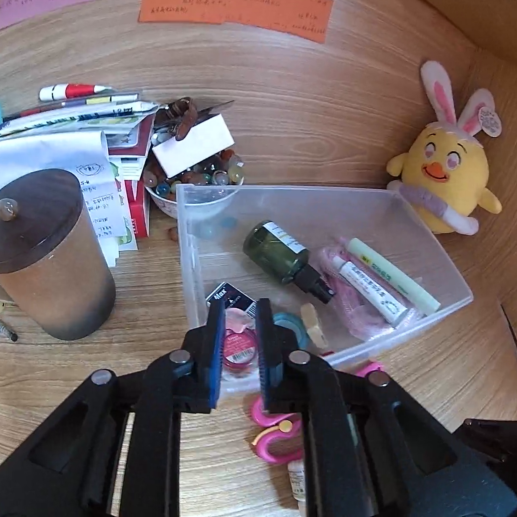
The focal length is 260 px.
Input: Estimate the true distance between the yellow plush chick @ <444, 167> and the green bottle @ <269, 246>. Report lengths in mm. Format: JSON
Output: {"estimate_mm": 297}
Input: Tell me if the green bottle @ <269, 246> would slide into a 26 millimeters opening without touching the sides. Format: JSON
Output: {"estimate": false}
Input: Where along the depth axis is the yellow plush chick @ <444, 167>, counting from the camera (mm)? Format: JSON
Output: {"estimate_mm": 277}
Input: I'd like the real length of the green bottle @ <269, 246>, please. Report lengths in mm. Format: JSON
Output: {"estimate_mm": 93}
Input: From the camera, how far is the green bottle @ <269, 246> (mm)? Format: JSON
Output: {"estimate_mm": 226}
